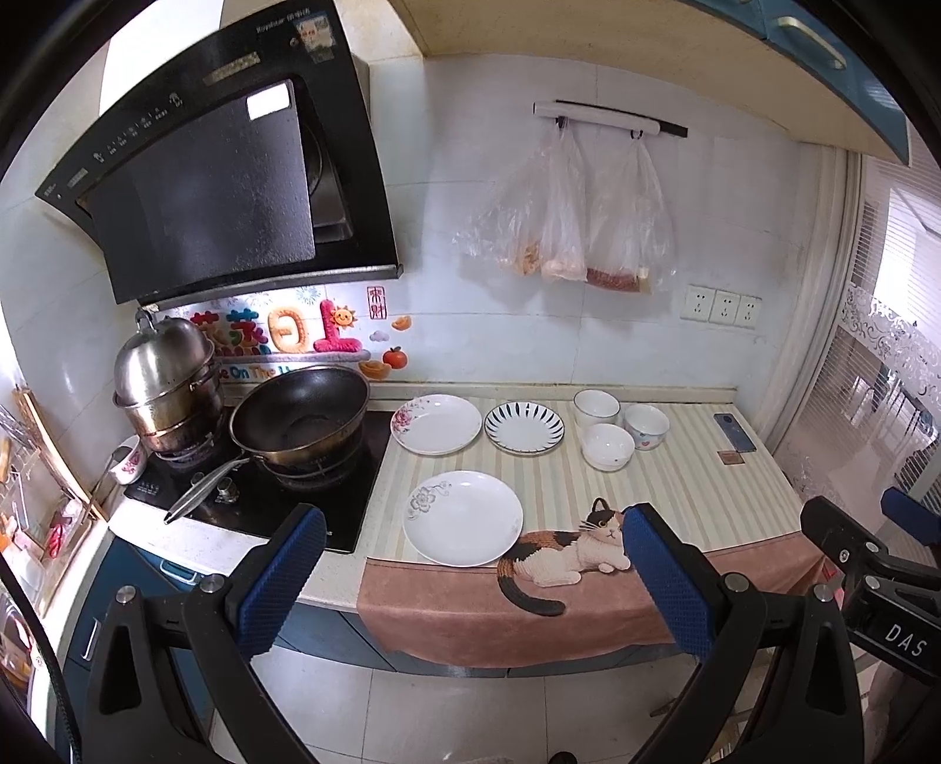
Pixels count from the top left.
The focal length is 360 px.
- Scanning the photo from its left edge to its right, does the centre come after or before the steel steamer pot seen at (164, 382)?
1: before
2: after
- 2: after
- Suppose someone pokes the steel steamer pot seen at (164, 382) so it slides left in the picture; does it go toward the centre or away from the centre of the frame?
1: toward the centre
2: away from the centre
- 2: away from the centre
